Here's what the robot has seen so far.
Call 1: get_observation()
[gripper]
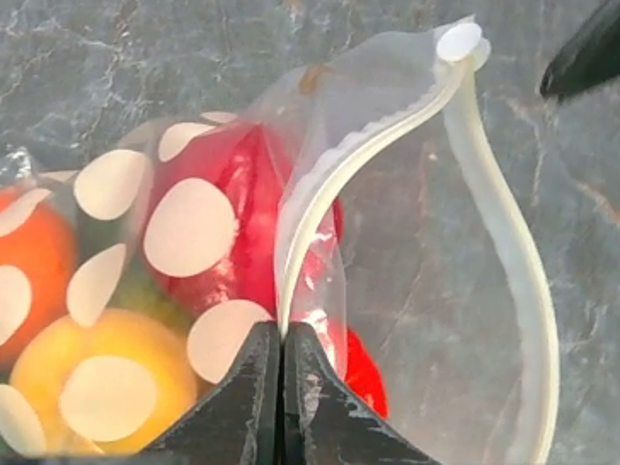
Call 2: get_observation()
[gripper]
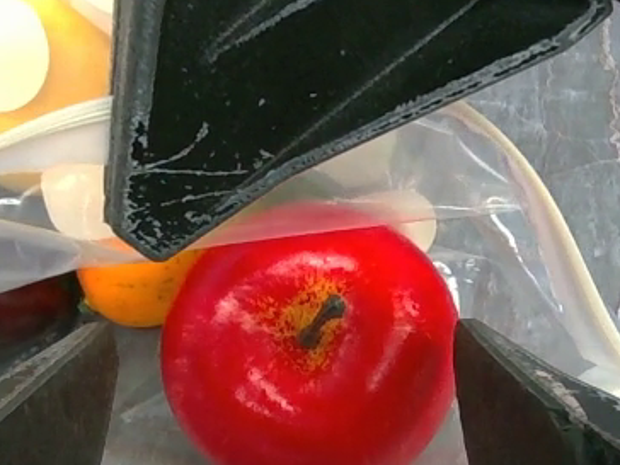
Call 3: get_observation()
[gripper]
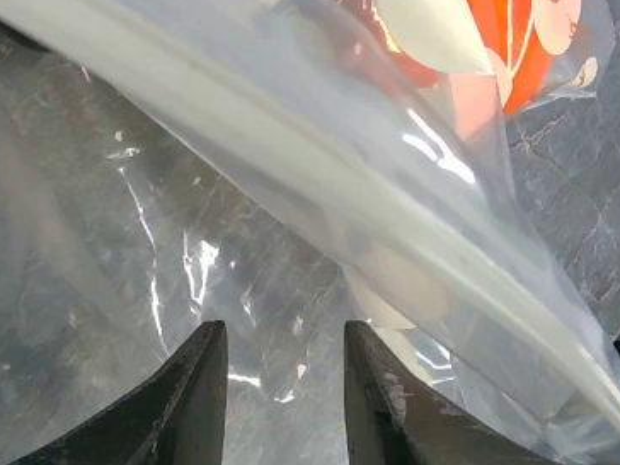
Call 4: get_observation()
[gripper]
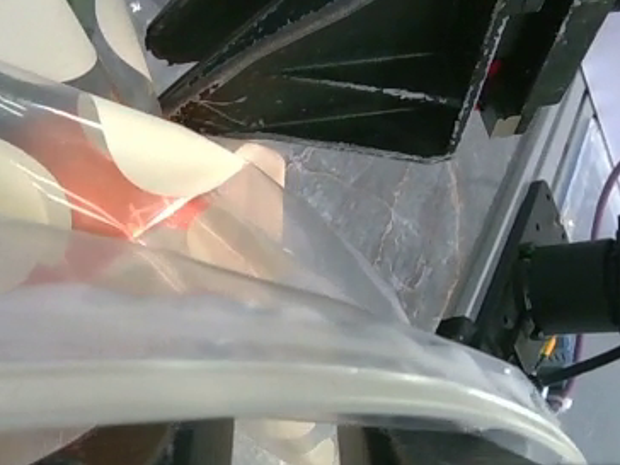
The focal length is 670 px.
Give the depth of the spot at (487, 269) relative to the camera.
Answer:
44.0 cm
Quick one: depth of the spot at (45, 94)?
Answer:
10.7 cm
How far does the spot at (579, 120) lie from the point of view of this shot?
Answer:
65.6 cm
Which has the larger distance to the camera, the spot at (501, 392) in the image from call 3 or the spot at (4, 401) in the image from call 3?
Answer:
the spot at (501, 392) in the image from call 3
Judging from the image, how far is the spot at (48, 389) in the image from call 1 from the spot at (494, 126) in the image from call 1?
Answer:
31.3 cm
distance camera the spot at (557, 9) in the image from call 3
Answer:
18.3 cm
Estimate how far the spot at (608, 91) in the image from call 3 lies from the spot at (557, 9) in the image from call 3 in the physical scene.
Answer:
18.1 cm
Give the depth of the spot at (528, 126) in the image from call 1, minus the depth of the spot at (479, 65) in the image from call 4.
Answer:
27.5 cm
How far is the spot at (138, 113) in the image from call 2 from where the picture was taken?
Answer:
9.6 cm
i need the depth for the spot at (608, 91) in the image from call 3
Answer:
34.2 cm
